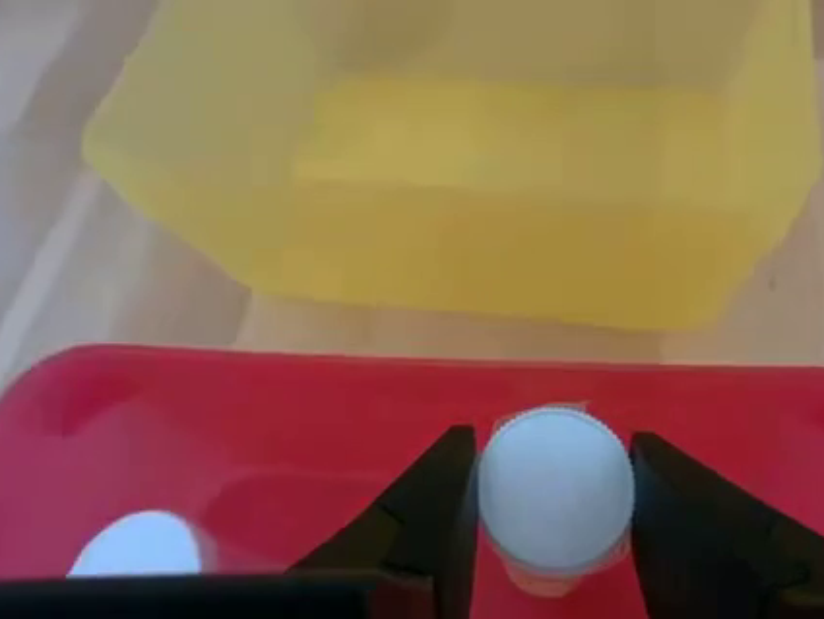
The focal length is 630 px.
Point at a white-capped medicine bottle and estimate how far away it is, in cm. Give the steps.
Location: (555, 484)
Edge pixels: (514, 418), (599, 570)
Size in pixels = √((599 - 514)² + (570 - 418)²) = 174 px
Physical size ≈ 2.7 cm
Depth = focal length · physical size / size in pixels = 630 · 2.7 / 174 = 9.8 cm
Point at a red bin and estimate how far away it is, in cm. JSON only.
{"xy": [268, 437], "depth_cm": 16.1}
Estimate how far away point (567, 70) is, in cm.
24.1
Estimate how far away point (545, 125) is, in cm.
23.7
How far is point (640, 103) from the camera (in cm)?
23.7
